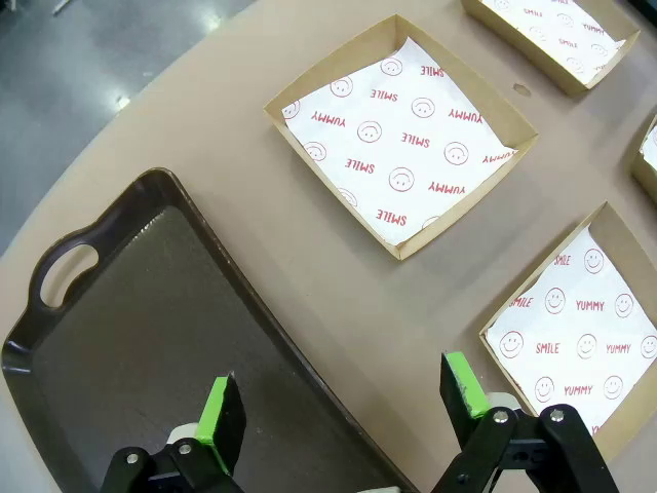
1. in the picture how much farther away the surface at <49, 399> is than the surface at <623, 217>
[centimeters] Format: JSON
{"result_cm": 4.1}
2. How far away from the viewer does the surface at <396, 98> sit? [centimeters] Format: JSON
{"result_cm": 26.3}
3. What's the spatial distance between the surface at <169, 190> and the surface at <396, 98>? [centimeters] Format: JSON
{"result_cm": 18.9}
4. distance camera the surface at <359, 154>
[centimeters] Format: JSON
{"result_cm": 25.8}
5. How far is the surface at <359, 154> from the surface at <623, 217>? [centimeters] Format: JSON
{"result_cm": 21.6}
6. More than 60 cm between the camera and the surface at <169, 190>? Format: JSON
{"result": false}
